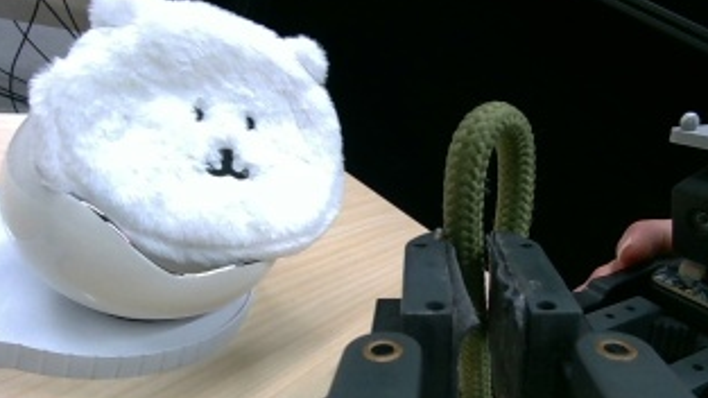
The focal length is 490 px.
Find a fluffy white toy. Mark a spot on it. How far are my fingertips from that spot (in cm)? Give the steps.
Where the fingertips would meet: at (471, 270), depth ≈ 11.4 cm
Fluffy white toy: at (184, 118), depth ≈ 23.9 cm
Ahead = object depth - fingertip depth = 23.9 - 11.4 = 12.5 cm
Right of the fingertips ≈ -12.9 cm
Down from the fingertips ≈ -6.6 cm
Straight-line distance = sqrt(ahead^2 + right^2 + down^2) = sqrt(12.5^2 + (-12.9)^2 + (-6.6)^2) = 19.1 cm
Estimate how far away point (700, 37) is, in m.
0.88
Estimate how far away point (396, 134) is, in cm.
113.7
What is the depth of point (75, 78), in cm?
20.3
